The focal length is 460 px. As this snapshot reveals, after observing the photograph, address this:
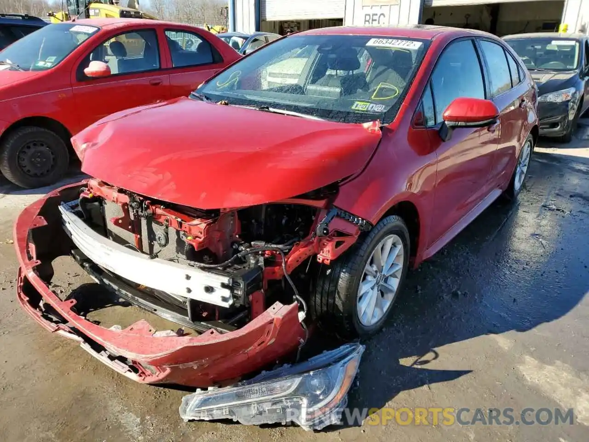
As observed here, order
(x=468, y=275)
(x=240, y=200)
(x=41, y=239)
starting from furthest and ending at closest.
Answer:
(x=468, y=275) → (x=41, y=239) → (x=240, y=200)

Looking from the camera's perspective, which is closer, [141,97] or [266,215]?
[266,215]

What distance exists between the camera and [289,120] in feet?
8.80

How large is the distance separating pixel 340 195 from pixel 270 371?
0.95 m

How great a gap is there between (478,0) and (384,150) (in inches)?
598

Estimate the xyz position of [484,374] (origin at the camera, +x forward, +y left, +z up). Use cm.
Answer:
(265, -110, -88)

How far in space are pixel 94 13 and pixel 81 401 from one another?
48.2 feet

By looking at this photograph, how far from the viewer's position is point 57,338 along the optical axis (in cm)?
283

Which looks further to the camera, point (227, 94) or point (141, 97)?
point (141, 97)

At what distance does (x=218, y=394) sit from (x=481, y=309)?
6.60ft

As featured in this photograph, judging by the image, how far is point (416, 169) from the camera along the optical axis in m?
2.71

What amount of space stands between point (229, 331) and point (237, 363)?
5.9 inches

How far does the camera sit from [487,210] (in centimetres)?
510

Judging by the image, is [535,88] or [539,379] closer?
[539,379]

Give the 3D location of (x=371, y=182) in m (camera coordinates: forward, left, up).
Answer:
(2.43, -0.41, 0.20)

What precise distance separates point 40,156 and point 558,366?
5272 mm

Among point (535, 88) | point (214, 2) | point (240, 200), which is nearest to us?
point (240, 200)

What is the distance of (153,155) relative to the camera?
90.2 inches

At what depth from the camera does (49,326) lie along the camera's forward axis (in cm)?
236

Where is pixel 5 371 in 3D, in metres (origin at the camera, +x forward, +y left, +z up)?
(2.54, 1.60, -0.83)

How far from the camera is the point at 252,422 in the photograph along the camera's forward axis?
85.7 inches

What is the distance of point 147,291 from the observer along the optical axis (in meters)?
2.53

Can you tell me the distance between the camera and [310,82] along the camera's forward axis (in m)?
3.21
